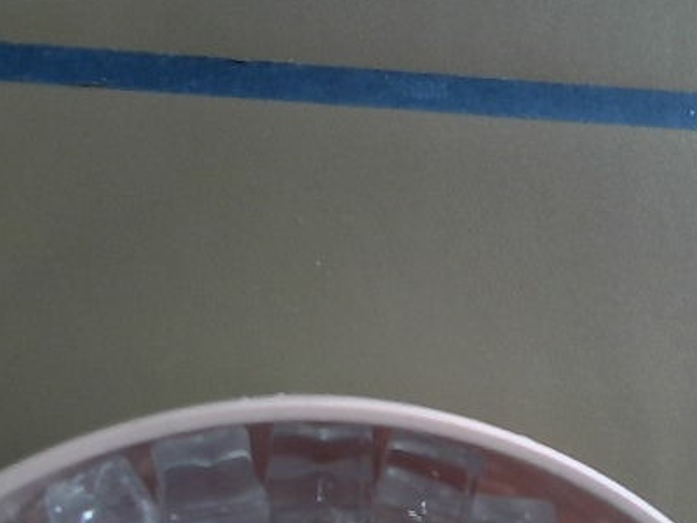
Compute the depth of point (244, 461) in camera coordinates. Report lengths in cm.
17.7 cm
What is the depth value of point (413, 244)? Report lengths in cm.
22.4 cm
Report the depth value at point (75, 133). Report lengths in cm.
22.2 cm
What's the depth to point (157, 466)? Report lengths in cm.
17.3 cm
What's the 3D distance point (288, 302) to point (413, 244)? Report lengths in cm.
3.8 cm
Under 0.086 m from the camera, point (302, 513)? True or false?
False
